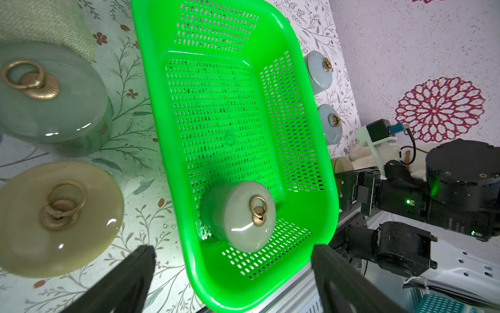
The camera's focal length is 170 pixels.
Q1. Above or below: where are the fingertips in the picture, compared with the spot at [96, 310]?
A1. The fingertips appear above the spot at [96, 310] in the picture.

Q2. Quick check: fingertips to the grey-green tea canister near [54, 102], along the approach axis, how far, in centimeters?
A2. The approach depth from the fingertips to the grey-green tea canister near [54, 102] is about 7.5 centimeters.

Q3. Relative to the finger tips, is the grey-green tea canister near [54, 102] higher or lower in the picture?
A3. In the picture, the grey-green tea canister near [54, 102] appears higher than the finger tips.

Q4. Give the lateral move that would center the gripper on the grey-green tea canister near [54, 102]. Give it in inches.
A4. With respect to the gripper tips, the lateral displacement of the grey-green tea canister near [54, 102] is 5.6 inches left.

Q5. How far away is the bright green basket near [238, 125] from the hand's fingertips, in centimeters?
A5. The bright green basket near [238, 125] lies roughly 25.2 centimeters from the fingertips.

